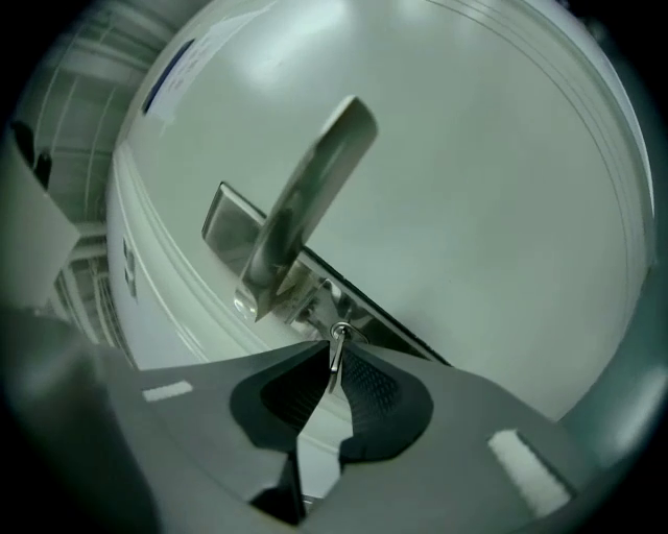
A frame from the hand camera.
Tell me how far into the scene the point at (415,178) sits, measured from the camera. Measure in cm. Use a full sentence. The range from the camera to the point at (415,178) is 10.3 cm.
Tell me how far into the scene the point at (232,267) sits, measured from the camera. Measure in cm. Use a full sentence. The range from the camera to the point at (232,267) is 14.9 cm.
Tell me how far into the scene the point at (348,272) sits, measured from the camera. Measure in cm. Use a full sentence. The range from the camera to the point at (348,272) is 13.0 cm.
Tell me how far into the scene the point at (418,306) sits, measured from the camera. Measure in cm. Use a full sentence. The range from the camera to the point at (418,306) is 12.3 cm.
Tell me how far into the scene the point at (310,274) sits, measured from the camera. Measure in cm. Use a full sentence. The range from the camera to the point at (310,274) is 12.8 cm.
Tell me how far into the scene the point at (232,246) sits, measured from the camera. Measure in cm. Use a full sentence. The range from the camera to the point at (232,246) is 14.2 cm.
